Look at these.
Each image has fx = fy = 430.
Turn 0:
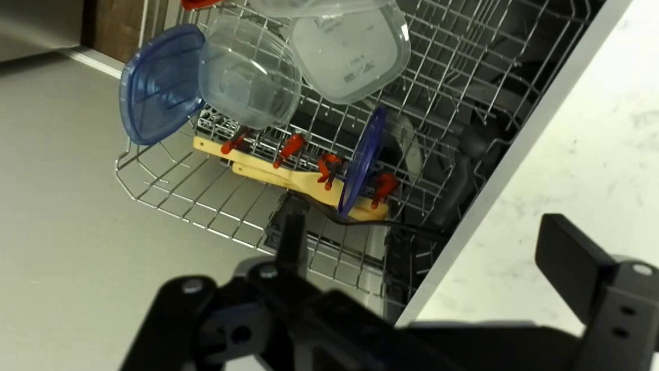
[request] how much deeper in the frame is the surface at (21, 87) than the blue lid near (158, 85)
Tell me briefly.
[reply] About 38.7 centimeters.
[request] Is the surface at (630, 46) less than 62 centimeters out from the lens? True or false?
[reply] True
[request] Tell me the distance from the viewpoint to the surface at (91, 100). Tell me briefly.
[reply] Roughly 110.5 centimeters.
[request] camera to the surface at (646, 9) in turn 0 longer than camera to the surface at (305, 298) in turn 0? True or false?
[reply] True
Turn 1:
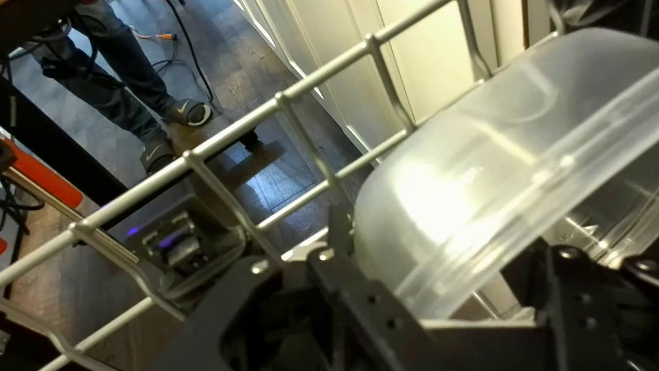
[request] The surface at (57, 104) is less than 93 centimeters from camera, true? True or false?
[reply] False
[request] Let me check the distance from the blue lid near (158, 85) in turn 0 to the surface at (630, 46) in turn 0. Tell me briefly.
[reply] Approximately 58.7 centimeters.
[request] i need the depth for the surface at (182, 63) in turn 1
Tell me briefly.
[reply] 205.0 centimeters or so.
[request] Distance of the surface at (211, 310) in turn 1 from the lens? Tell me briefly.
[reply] It's roughly 9.9 centimeters from the lens.
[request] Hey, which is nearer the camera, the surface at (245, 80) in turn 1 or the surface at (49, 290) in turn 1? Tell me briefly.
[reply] Should be the surface at (49, 290) in turn 1.
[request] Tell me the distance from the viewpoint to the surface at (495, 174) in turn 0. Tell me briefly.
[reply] About 37.2 centimeters.
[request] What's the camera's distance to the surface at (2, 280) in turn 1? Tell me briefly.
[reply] About 16.1 centimeters from the camera.
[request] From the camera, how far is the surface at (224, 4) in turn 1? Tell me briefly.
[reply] 235.3 centimeters from the camera.
